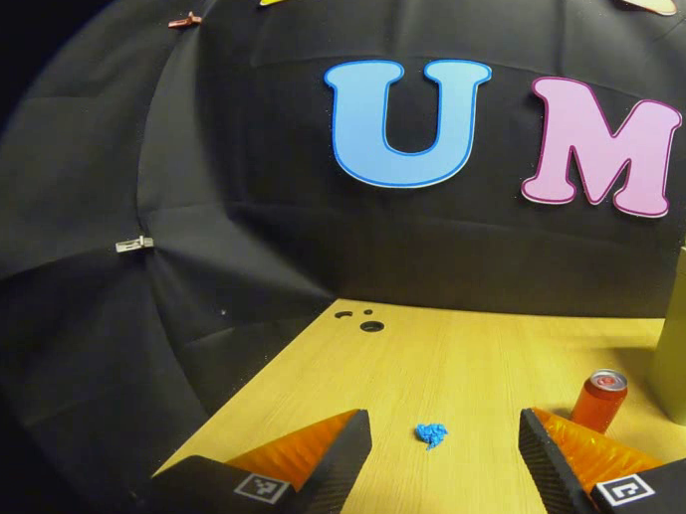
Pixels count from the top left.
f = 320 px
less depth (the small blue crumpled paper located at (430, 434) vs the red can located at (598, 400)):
red can
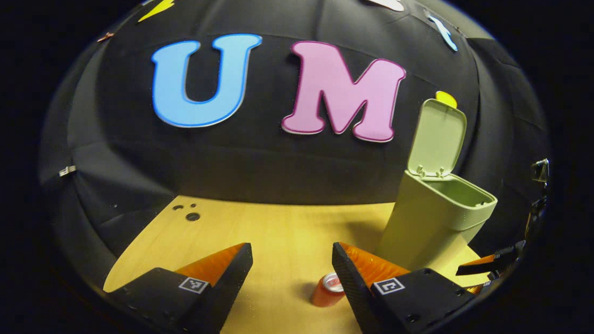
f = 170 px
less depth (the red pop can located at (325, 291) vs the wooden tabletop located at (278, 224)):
red pop can
